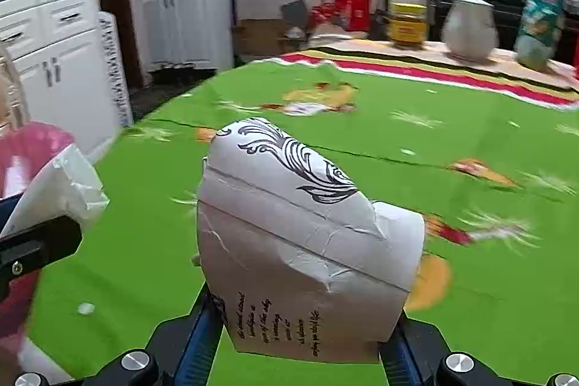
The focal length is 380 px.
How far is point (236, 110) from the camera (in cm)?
48.3
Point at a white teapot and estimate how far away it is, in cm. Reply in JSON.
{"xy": [468, 31], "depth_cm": 69.6}
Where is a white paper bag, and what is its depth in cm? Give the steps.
Pixel: (309, 267)
Edges: (197, 217), (410, 284)
Apparent span = √((410 - 197)² + (284 - 217)²) = 223 px
Real span ≈ 5.8 cm
Distance = focal length × real span / apparent span = 380 × 5.8 / 223 = 9.9 cm
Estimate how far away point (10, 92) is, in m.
0.588
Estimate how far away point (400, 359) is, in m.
0.084
